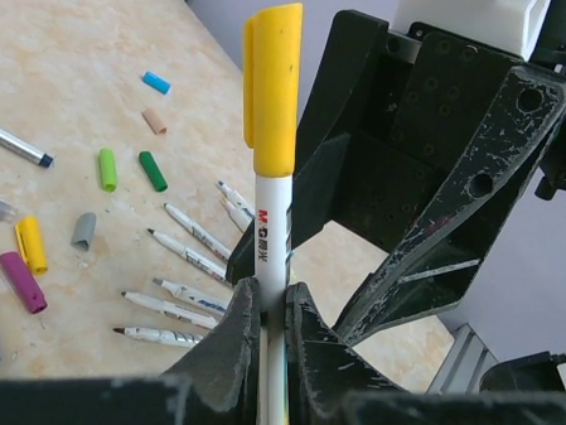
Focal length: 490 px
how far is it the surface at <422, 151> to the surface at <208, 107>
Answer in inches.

The surface at <208, 107> lies at a distance from the surface at <422, 151> of about 18.0 in.

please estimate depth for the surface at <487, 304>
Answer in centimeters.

The z-distance from the camera to the surface at <487, 304> is 71.4 cm.

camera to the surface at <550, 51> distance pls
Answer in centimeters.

The estimated depth of the surface at <550, 51> from the camera is 22.6 cm.

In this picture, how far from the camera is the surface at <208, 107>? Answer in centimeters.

The surface at <208, 107> appears at a camera distance of 63.0 cm.

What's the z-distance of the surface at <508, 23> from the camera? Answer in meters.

From where the picture was taken, the surface at <508, 23> is about 0.187 m away.

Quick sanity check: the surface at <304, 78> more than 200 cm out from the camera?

No

